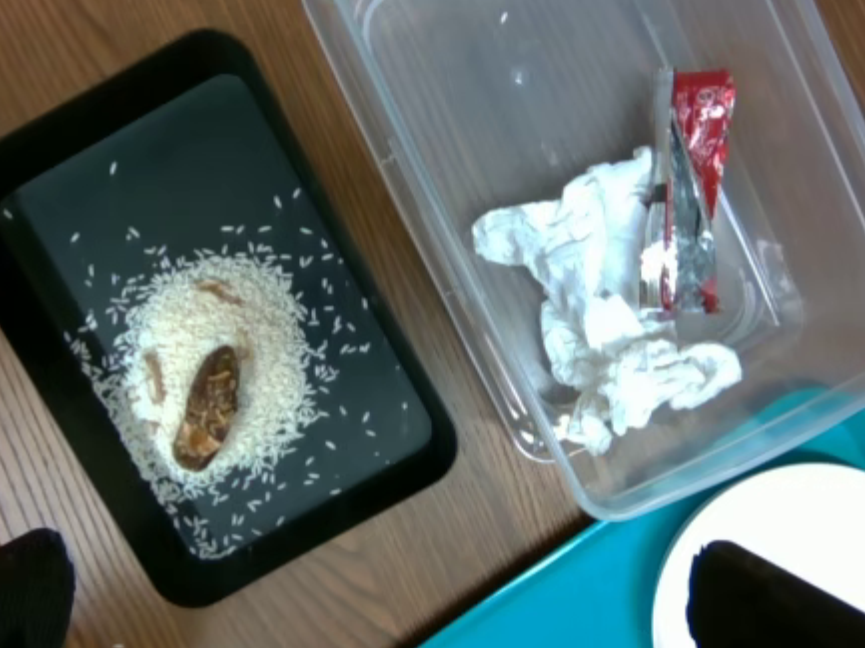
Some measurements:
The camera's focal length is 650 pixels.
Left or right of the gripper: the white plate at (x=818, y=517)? right
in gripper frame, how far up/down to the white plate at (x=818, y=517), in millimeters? down 199 millimeters
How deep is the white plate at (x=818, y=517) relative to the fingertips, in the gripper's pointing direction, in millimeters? 235 millimeters
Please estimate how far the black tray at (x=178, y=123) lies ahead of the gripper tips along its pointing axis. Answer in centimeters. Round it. 31 centimeters
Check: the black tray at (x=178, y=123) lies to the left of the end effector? yes
